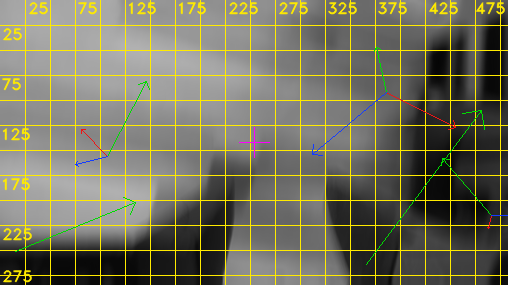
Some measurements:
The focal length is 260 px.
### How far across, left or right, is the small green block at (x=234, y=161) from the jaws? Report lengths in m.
0.027 metres left

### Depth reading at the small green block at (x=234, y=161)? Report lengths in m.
0.171 metres

